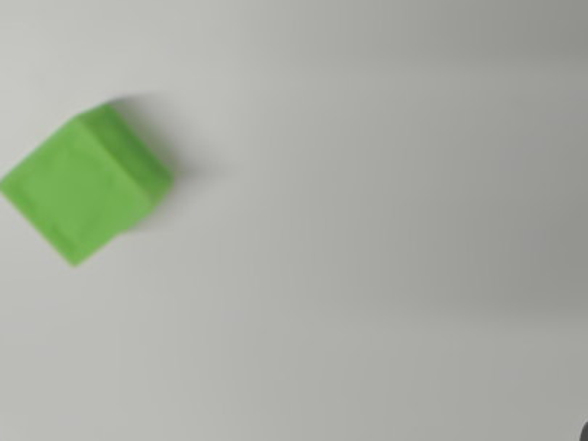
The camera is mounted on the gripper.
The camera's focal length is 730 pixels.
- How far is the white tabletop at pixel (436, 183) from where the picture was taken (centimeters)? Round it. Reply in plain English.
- The camera sees the white tabletop at pixel (436, 183) at a depth of 40 cm.
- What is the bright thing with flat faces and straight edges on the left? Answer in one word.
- Cube
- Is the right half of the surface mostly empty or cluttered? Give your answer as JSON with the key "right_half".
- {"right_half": "empty"}
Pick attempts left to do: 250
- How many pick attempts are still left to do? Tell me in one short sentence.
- There are 250 pick attempts left to do.
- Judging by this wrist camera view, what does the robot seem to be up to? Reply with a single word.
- Grasping
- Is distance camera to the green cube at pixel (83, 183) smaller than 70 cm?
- yes
